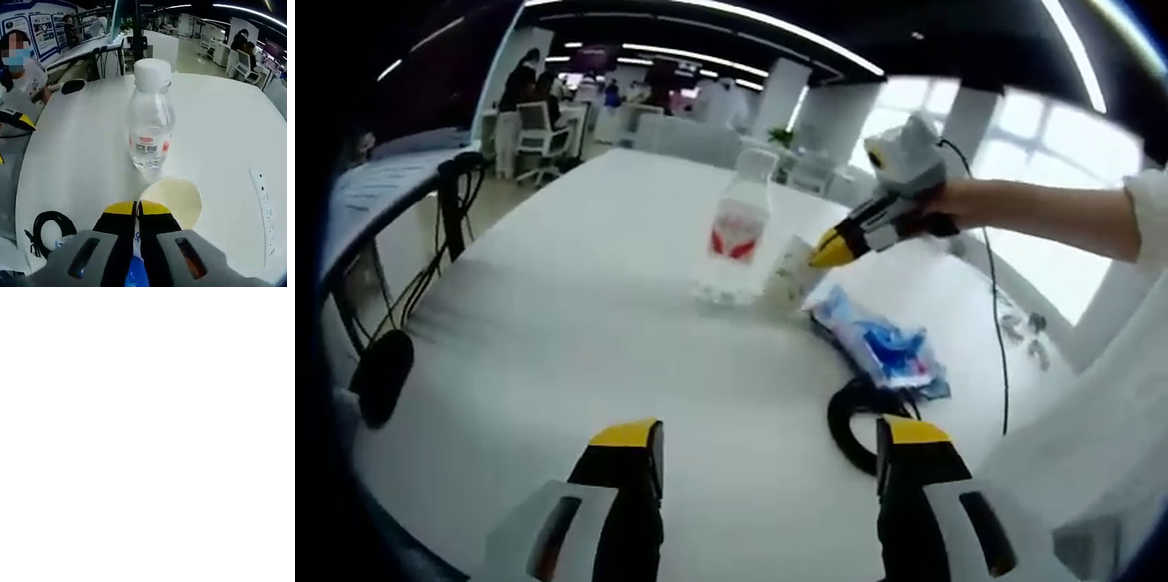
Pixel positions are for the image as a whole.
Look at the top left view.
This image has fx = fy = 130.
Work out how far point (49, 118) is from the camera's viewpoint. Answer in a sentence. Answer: The distance between the camera and point (49, 118) comes out to 31.2 cm.
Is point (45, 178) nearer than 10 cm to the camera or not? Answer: no
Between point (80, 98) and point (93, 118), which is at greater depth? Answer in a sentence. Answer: Comparing how far point (80, 98) and point (93, 118) are from the camera, the farther is point (80, 98).
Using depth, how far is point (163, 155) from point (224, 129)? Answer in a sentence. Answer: The real-world distance between point (163, 155) and point (224, 129) is approximately 22.7 cm.
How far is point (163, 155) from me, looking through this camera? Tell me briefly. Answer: The camera sees point (163, 155) at a depth of 16.8 cm.
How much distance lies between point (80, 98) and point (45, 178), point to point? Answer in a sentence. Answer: Point (45, 178) lies at a distance from point (80, 98) of about 27.3 cm.
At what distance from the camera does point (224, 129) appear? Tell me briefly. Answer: In camera coordinates, point (224, 129) has a depth of 28.5 cm.
